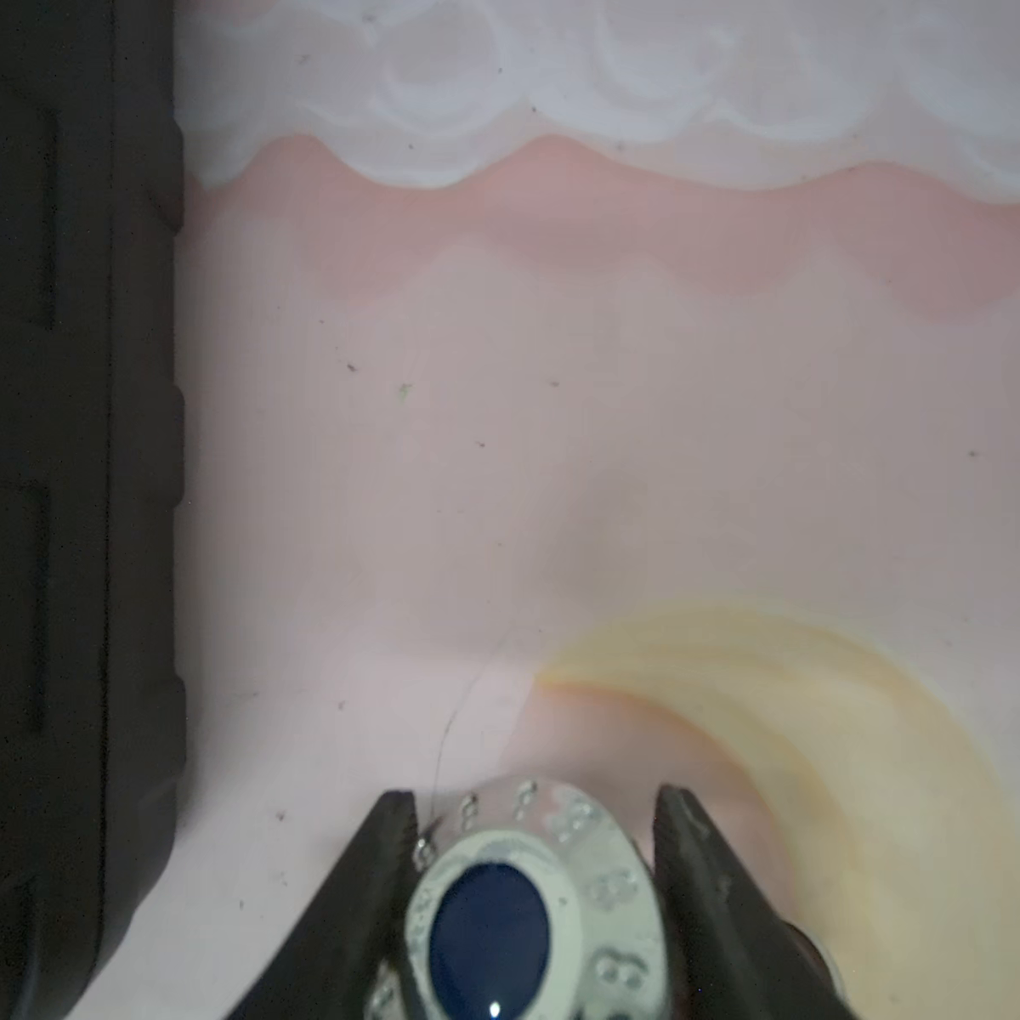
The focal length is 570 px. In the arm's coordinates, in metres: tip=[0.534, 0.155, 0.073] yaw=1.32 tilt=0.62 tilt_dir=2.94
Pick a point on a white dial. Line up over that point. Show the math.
White dial: pixel (518, 917)
Going straight down, the gripper lands at: (535, 823)
Offset right in the image: about -0.002 m
Offset up in the image: about 0.000 m
Image right, in the arm's axes = (cos(yaw), sin(yaw)) = (cos(1.32), sin(1.32)) = (0.248, 0.969)
Image up, in the arm's axes = (-sin(yaw), cos(yaw)) = (-0.969, 0.248)
Move = offset right * image right + offset up * image up = -0.002 * (0.248, 0.969) + 0.000 * (-0.969, 0.248) = (0.000, -0.002) m
Target = tip + move = (0.534, 0.155) + (0.000, -0.002) = (0.534, 0.153) m
Distance to move = sqrt(0.000^2 + (-0.002)^2) = 0.002 m
Lined up to begin with (within 0.02 m)? 0.002 < 0.02, so yes
